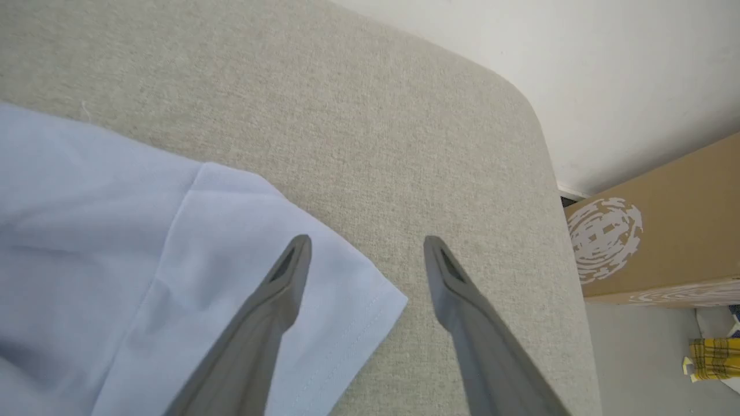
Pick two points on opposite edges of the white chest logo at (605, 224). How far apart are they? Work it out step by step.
Real span ≈ 17.2 cm
Edge pixels: (599, 199), (616, 271)
Apparent span = √((616 - 599)² + (271 - 199)²) = 74 px
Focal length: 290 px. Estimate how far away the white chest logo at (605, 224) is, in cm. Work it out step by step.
Depth = focal length · real span / apparent span = 290 · 17.2 / 74 = 67.4 cm
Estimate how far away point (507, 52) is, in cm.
44.4
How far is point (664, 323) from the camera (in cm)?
78.5
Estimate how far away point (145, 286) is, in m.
0.13
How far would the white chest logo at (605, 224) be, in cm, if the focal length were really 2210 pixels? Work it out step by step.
Depth = focal length · real span / apparent span = 2210 · 17.2 / 74 = 513.7 cm
